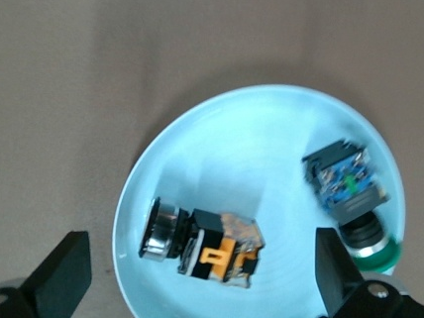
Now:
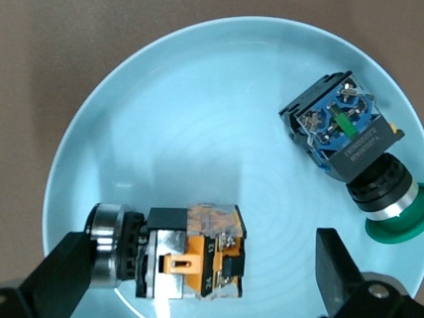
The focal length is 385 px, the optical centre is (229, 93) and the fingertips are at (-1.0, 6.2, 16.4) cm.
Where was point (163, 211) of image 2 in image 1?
[204, 213]
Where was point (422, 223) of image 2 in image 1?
[384, 266]
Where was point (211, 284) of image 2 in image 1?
[230, 275]
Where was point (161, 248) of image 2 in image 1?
[204, 242]
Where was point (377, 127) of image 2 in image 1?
[372, 191]
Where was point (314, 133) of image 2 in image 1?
[327, 185]
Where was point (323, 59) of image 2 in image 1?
[342, 127]
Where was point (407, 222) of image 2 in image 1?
[374, 262]
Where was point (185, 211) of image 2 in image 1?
[219, 217]
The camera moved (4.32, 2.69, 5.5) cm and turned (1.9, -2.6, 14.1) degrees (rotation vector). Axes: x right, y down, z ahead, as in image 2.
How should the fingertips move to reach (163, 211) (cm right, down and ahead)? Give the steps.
Same point in image 1: (204, 213)
Lens distortion: small
With the camera's turn undone = (204, 213) rotated by (-1.9, 2.6, -14.1) degrees = (253, 227)
Disparity in x = 253 - 163 = 90 px
Pixels from centre = 253 - 229 = 24 px
Depth = (focal length * move right - pixels from centre * move ahead) / disparity = (385 * 4.32 - 24 * 5.5) / 90 = (1663.2 - 132) / 90 = 1531.2 / 90 = 17.0 cm
Right of the camera = (x - centre x) * depth / focal length = (163 - 229) * 17.0 / 385 = -2.9 cm
Down from the camera = (y - centre y) * depth / focal length = (211 - 93) * 17.0 / 385 = 5.2 cm
Offset = (right, down, depth) - fingertips = (-2.9, 5.2, 17.0) - (-1.0, 6.2, 16.4) = (-1.9, -1.0, 0.6) cm
Would the fingertips close on that exact spot? maybe
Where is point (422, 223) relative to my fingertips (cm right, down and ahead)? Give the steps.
Same point in image 1: (384, 266)
Lens distortion: small
With the camera's turn undone = (384, 266) rotated by (-1.9, 2.6, -14.1) degrees = (448, 238)
Disparity in x = 448 - 422 = 26 px
Pixels from centre = 448 - 229 = 219 px
Depth = (focal length * move right - pixels from centre * move ahead) / disparity = (385 * 4.32 - 219 * 5.5) / 26 = (1663.2 - 1204.5) / 26 = 458.7 / 26 = 17.6 cm
Right of the camera = (x - centre x) * depth / focal length = (422 - 229) * 17.6 / 385 = 8.8 cm
Down from the camera = (y - centre y) * depth / focal length = (223 - 93) * 17.6 / 385 = 5.9 cm
Offset = (right, down, depth) - fingertips = (8.8, 5.9, 17.6) - (-1.0, 6.2, 16.4) = (9.8, -0.3, 1.2) cm
Would the fingertips close on that exact spot? no
